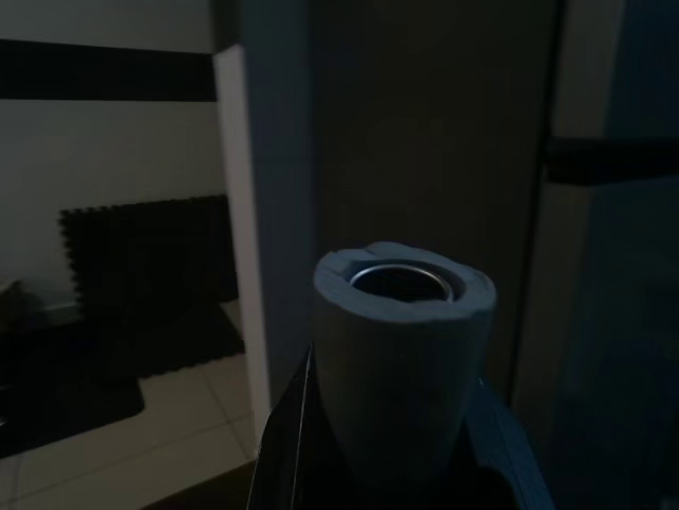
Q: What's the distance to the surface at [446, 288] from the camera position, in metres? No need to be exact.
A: I'd say 0.07m.
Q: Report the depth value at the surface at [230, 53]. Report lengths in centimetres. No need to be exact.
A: Roughly 80cm from the viewpoint.
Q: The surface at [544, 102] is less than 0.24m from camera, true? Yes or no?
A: No.
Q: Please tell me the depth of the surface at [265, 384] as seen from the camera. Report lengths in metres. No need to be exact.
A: Maybe 0.95m.
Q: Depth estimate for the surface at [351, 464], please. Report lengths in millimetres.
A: It's about 65mm away.
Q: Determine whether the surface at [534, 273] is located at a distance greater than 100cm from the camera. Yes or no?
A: No.
